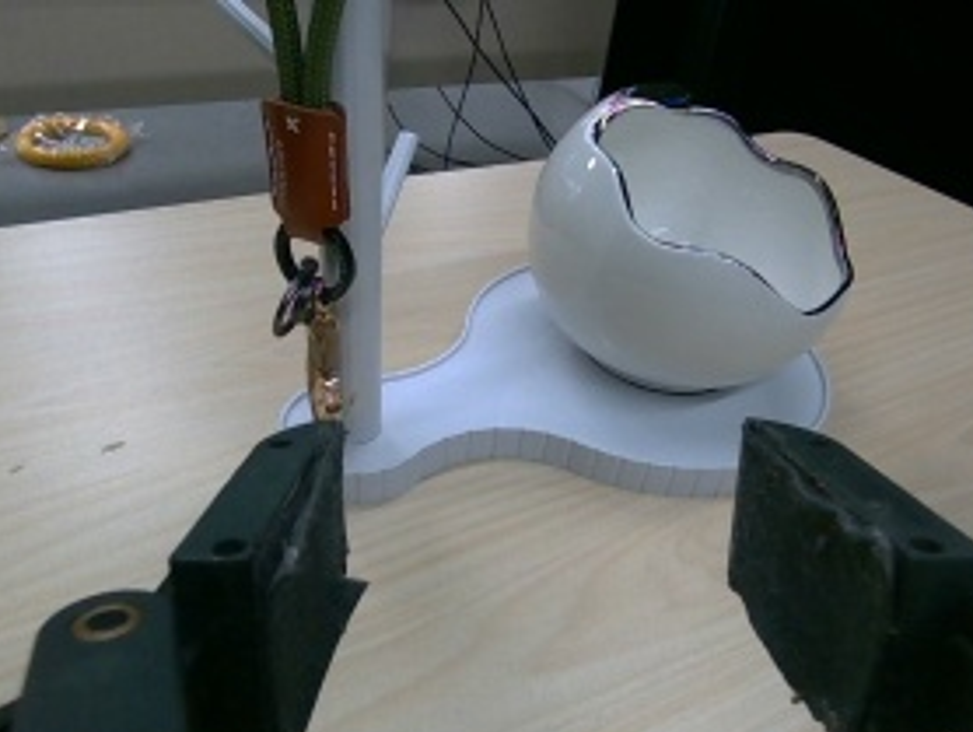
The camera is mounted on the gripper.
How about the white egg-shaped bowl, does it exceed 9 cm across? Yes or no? Yes.
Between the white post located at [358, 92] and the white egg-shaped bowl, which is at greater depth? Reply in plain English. Of the pair the white post located at [358, 92] and the white egg-shaped bowl, the one farther out is the white egg-shaped bowl.
